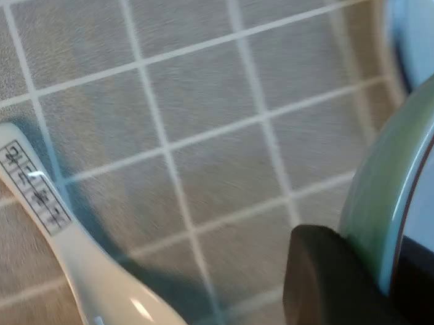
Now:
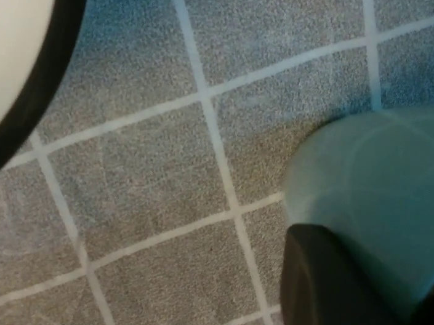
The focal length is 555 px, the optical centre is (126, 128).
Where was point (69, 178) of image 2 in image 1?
out of view
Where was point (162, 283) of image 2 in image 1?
out of view
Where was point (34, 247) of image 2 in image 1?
out of view
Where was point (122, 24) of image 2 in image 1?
out of view
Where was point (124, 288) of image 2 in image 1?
out of view
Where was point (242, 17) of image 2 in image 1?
out of view
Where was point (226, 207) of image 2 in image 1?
out of view
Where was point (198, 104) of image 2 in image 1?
out of view
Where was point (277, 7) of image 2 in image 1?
out of view
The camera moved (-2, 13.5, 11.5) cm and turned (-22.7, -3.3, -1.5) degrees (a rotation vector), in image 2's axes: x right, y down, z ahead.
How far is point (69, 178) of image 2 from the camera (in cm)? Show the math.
Match in image 1: out of view, so can't triangulate
Depth ≈ 15.7 cm
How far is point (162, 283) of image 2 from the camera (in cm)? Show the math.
Match in image 1: out of view, so can't triangulate
Depth ≈ 17.3 cm
